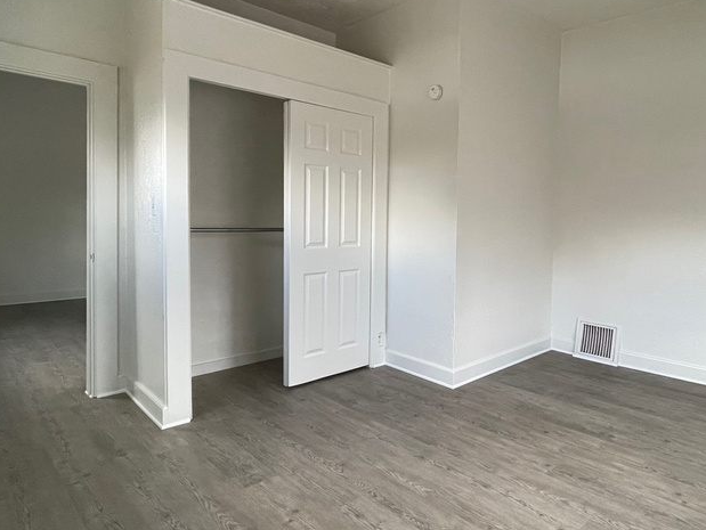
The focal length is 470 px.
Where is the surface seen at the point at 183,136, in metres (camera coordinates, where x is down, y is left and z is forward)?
(-0.77, 0.94, 2.95)

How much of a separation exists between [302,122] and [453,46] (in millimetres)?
1235

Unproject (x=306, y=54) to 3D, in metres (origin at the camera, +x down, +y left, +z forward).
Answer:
(-1.49, 0.29, 3.32)

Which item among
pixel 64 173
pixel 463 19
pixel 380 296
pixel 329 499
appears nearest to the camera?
pixel 329 499

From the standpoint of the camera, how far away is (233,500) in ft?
7.56

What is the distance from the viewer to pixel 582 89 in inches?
150

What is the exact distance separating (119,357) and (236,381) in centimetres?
80

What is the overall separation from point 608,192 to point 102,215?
12.8ft

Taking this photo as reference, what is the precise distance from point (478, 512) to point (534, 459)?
22.2 inches

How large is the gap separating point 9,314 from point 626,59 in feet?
24.9

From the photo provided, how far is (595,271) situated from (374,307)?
6.51 ft

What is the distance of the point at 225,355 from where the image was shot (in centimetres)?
419

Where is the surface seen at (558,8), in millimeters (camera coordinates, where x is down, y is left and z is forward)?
(-2130, -1710, 3484)

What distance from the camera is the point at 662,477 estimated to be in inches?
84.6

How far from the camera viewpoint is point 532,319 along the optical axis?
160 inches

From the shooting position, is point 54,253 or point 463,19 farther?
point 54,253

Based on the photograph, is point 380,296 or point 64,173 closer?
point 380,296

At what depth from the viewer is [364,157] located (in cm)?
375

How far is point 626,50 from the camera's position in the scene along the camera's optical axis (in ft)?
11.4

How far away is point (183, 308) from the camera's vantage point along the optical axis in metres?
3.07

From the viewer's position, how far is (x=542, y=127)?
3.90 m

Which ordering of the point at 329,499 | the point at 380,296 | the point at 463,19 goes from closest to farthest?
1. the point at 329,499
2. the point at 463,19
3. the point at 380,296

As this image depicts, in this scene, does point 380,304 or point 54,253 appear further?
point 54,253
